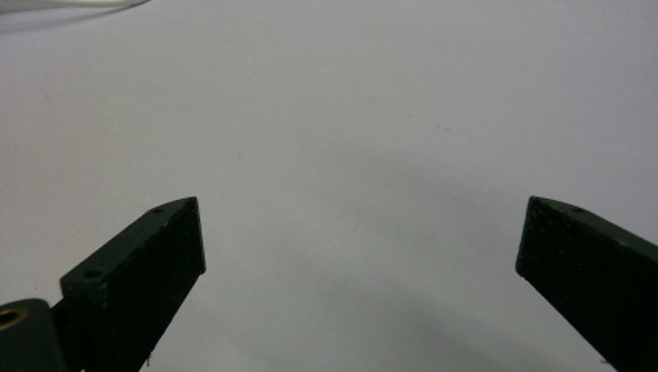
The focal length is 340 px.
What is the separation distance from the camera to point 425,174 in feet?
0.558

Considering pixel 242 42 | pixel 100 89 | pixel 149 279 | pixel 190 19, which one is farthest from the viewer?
pixel 190 19

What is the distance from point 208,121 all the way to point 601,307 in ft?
0.641

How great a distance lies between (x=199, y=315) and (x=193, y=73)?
0.172 m

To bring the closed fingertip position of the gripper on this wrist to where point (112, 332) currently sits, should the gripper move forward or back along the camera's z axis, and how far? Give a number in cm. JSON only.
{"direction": "back", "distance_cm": 5.5}

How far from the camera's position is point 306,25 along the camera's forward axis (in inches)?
10.66

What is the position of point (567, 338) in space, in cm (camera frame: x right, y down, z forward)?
(8.6, 5.5, 12.0)

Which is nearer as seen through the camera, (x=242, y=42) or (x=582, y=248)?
(x=582, y=248)

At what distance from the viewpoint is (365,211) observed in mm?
158

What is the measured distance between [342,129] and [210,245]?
95 millimetres

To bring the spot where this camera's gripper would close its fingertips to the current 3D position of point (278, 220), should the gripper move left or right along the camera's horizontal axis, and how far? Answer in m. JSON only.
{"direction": "left", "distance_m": 0.032}

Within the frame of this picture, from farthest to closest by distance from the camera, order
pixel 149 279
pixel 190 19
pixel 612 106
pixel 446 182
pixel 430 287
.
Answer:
pixel 190 19
pixel 612 106
pixel 446 182
pixel 430 287
pixel 149 279

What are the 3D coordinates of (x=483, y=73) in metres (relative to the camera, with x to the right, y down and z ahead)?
(0.103, -0.075, 0.222)

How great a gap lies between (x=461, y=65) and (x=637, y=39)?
13.4 centimetres

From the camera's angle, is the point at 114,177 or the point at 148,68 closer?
the point at 114,177

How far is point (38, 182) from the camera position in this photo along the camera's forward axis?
177 mm

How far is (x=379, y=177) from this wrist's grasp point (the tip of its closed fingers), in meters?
0.061

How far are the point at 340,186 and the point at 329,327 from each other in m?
0.068

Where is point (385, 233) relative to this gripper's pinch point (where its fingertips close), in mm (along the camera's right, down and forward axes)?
(17, 12, 38)

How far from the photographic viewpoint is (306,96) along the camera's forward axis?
21.3 cm

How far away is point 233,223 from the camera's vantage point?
15.6cm

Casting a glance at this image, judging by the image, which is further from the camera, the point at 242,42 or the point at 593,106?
the point at 242,42

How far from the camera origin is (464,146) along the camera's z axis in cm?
18.1

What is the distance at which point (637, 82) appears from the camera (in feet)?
0.689

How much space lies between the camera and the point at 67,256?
148 millimetres

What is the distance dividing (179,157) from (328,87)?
0.101m

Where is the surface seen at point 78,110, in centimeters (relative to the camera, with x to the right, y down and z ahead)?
(-15.9, -4.9, 21.3)
